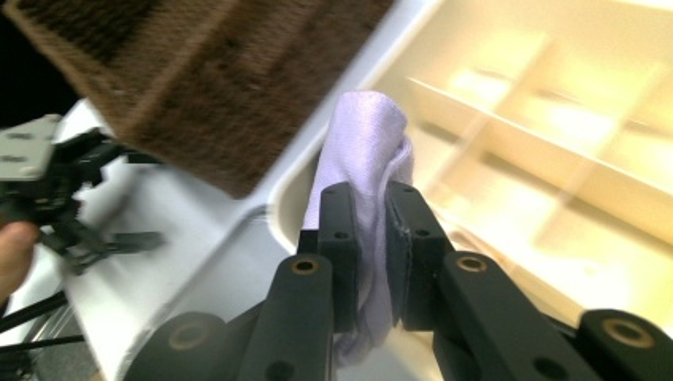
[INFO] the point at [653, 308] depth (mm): 171
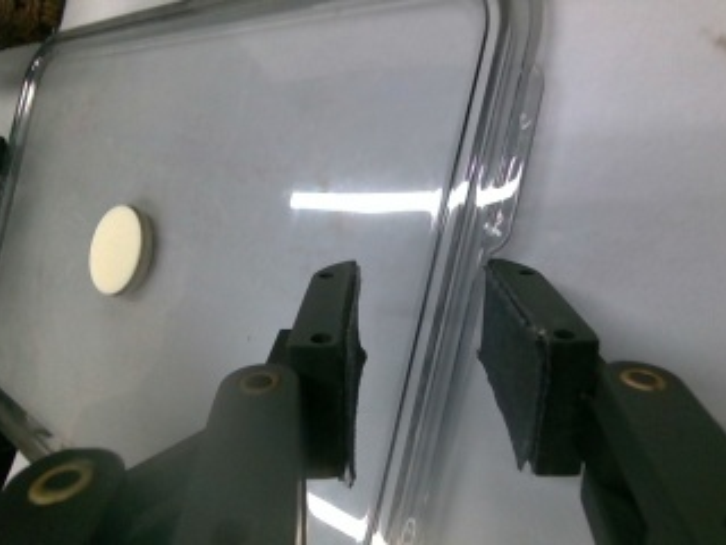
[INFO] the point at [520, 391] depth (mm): 73
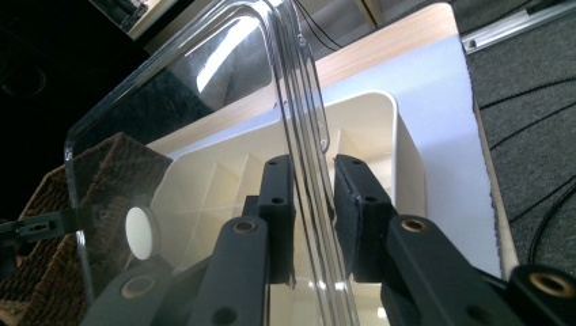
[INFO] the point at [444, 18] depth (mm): 322
